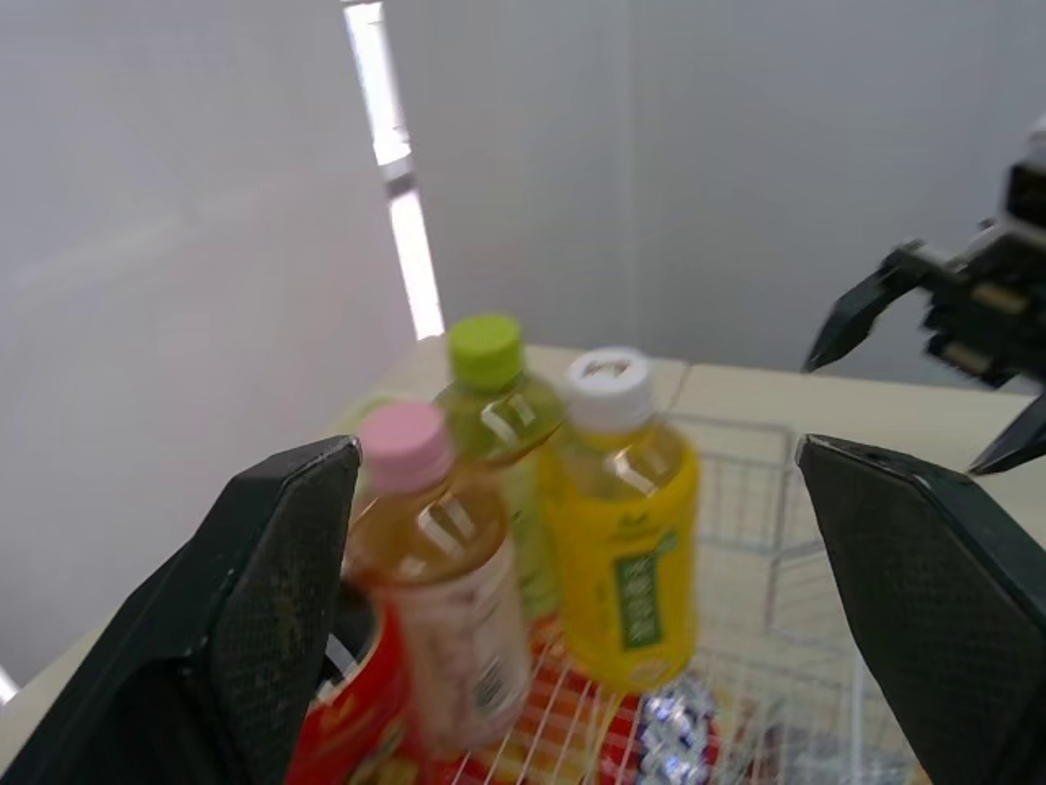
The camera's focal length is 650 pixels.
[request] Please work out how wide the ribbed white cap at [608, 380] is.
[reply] 1.2 inches
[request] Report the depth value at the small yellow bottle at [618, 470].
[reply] 9.1 inches
